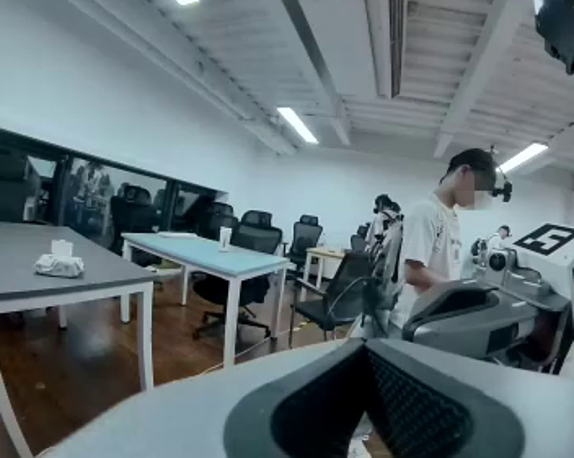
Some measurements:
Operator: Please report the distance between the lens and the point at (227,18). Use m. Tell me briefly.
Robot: About 2.12 m from the camera.
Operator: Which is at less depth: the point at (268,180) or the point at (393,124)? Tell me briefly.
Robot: the point at (393,124)
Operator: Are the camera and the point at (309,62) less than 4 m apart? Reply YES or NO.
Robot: YES.
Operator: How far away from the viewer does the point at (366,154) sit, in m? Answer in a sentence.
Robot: It's roughly 4.25 m from the lens.
